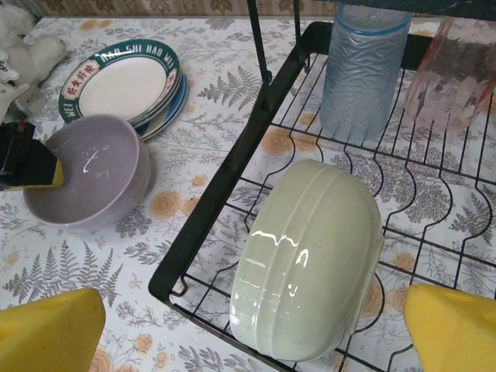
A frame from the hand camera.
Which would survive longer if the image were gradually cropped from the right: the pink cup at (457, 74) or the bluish cup at (360, 74)? The bluish cup.
Suppose a straight sweep across the picture passes the pink cup at (457, 74) and then the bluish cup at (360, 74). Does it end on the left or right side? Left.
